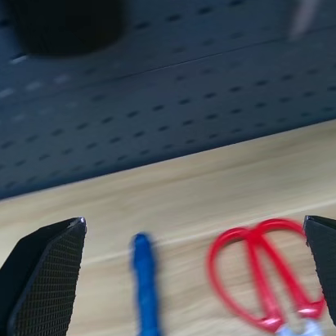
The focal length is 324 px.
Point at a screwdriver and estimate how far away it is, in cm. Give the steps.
Location: (146, 290)
Endpoints: (137, 313), (158, 311)
Span in the image = √((158 − 137)² + (313 − 311)²) = 21 px
True span ≈ 1.6 cm
Distance from the camera = focal length × true span ÷ span in the image = 324 × 1.6 ÷ 21 = 24.7 cm
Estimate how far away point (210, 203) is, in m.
0.30
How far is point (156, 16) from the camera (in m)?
0.23
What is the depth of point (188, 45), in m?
0.25
